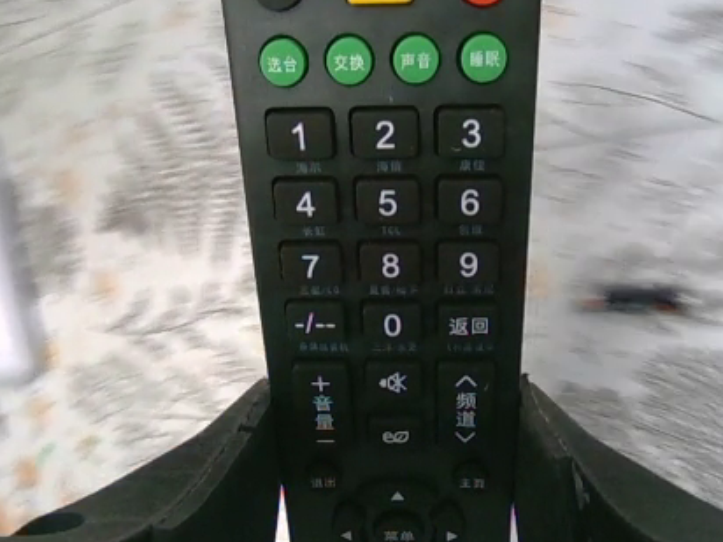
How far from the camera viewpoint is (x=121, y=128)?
360mm

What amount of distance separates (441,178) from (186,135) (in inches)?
10.03

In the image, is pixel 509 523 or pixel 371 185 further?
pixel 509 523

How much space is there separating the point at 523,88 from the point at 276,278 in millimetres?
51

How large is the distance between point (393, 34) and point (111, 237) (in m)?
0.30

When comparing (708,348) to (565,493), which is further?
(708,348)

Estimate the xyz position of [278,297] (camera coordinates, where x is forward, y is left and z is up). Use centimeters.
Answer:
(12.0, 1.4, -0.5)

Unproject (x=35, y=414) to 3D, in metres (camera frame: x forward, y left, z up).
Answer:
(0.407, 0.188, -0.084)

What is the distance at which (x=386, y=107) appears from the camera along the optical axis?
107 mm

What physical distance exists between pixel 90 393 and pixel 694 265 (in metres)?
0.31

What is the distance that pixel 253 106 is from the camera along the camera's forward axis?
110mm

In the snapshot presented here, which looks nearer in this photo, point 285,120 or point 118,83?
point 285,120

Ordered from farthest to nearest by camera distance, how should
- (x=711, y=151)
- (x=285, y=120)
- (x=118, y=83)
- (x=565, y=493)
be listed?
1. (x=118, y=83)
2. (x=711, y=151)
3. (x=285, y=120)
4. (x=565, y=493)

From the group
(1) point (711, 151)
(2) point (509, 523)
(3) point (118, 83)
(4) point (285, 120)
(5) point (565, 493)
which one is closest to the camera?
(5) point (565, 493)

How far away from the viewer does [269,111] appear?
10.9cm

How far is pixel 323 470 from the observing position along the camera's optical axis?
131mm

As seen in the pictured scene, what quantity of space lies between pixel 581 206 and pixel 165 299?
210mm

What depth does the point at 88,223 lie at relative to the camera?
1.234 ft

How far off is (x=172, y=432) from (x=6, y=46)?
0.762 ft

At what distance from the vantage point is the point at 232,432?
0.11 m

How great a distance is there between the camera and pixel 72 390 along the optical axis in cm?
39.0

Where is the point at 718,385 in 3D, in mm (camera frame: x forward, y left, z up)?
(233, -126, -40)

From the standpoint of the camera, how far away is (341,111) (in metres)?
0.11
